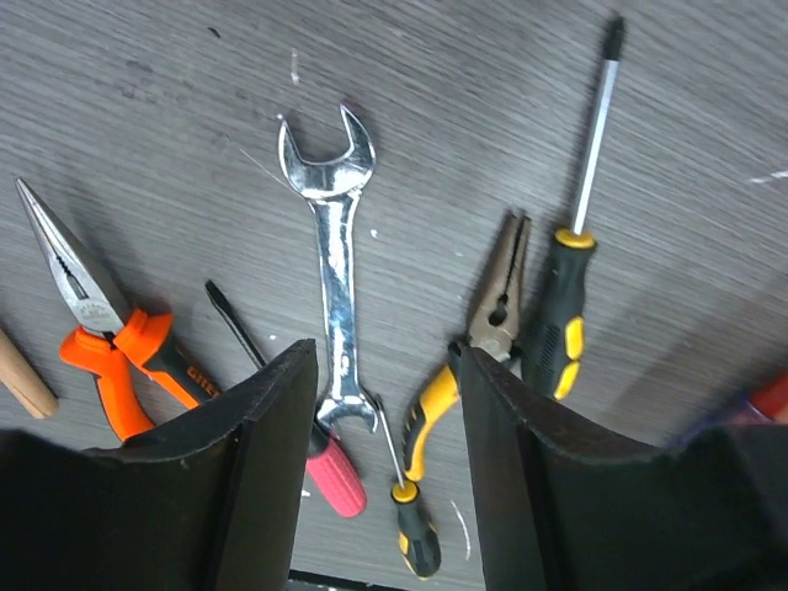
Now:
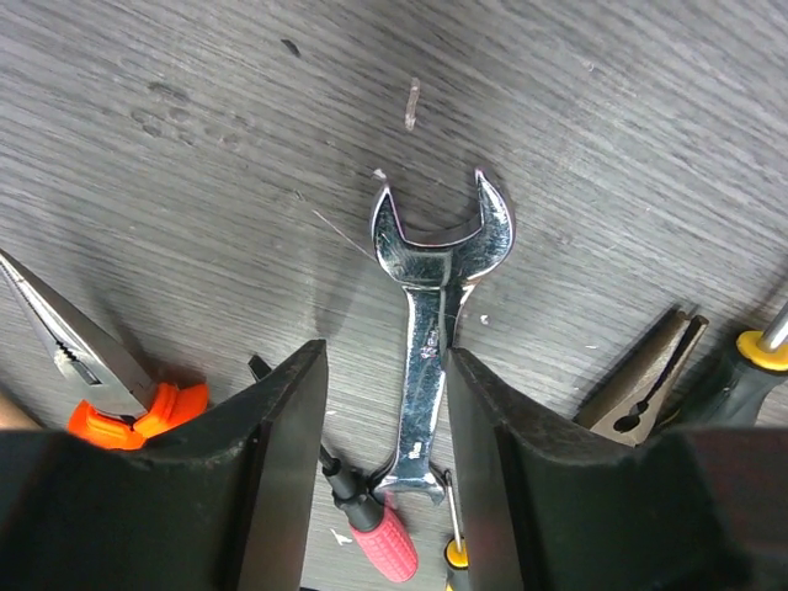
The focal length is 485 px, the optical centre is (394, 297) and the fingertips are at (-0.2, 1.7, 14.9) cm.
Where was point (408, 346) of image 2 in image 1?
[320, 260]
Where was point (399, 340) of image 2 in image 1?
[315, 258]
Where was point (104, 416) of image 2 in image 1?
[89, 334]
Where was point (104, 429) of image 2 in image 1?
[89, 344]
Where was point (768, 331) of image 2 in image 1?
[570, 221]
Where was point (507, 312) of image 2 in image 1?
[389, 226]
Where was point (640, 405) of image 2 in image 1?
[503, 299]
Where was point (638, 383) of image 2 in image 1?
[495, 277]
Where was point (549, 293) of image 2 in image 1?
[416, 207]
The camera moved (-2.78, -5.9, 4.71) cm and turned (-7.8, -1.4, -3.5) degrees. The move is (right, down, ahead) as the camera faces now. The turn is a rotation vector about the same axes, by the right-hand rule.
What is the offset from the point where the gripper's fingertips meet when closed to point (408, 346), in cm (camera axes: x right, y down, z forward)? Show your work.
Same point in image 1: (320, 260)
Lens distortion: small
With the camera's turn undone = (320, 260) rotated by (7.8, 1.4, 3.5) degrees = (335, 189)
Disparity in y = 189 − 346 = -157 px
Pixels from centre = 189 − 297 = -108 px
Depth = (focal length × move down − pixels from centre × move ahead) ÷ disparity = (485 × (-5.9) − (-108) × 4.71) ÷ (-157) = (-2861.5 − (-508.68)) ÷ (-157) = -2352.82 ÷ (-157) = 15.0 cm
Right of the camera = (x − centre x) × depth ÷ focal length = (408 − 394) × 15.0 ÷ 485 = 0.4 cm
Down from the camera = (y − centre y) × depth ÷ focal length = (346 − 297) × 15.0 ÷ 485 = 1.5 cm
From the fingertips = (right, down, depth) − fingertips = (0.4, 1.5, 15.0) − (-0.2, 1.7, 14.9) = (0.6, -0.2, 0.1) cm
Between the fingers? yes
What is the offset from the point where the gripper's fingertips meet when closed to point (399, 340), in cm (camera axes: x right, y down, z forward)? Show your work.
Same point in image 1: (315, 258)
Lens distortion: small
With the camera's turn undone = (315, 258) rotated by (7.8, 1.4, 3.5) degrees = (330, 186)
Disparity in y = 186 − 340 = -154 px
Pixels from centre = 186 − 297 = -111 px
Depth = (focal length × move down − pixels from centre × move ahead) ÷ disparity = (485 × (-5.9) − (-111) × 4.71) ÷ (-154) = (-2861.5 − (-522.81)) ÷ (-154) = -2338.69 ÷ (-154) = 15.2 cm
Right of the camera = (x − centre x) × depth ÷ focal length = (399 − 394) × 15.2 ÷ 485 = 0.2 cm
Down from the camera = (y − centre y) × depth ÷ focal length = (340 − 297) × 15.2 ÷ 485 = 1.3 cm
From the fingertips = (right, down, depth) − fingertips = (0.2, 1.3, 15.2) − (-0.2, 1.7, 14.9) = (0.4, -0.4, 0.3) cm
Between the fingers? yes
